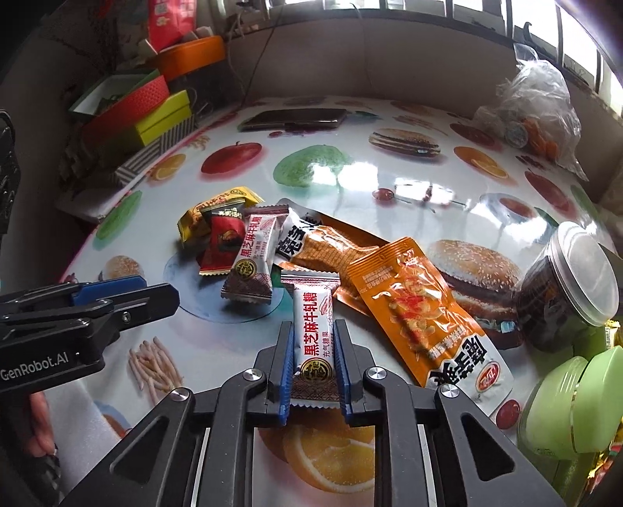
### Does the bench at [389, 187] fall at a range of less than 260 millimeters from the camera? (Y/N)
Y

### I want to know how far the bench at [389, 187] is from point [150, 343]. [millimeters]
about 233 millimeters

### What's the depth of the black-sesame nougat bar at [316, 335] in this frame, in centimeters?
about 10.9 centimeters

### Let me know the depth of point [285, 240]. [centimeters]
about 16.6 centimeters

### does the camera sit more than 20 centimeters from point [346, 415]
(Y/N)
N

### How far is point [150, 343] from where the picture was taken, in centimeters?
about 13.6 centimeters

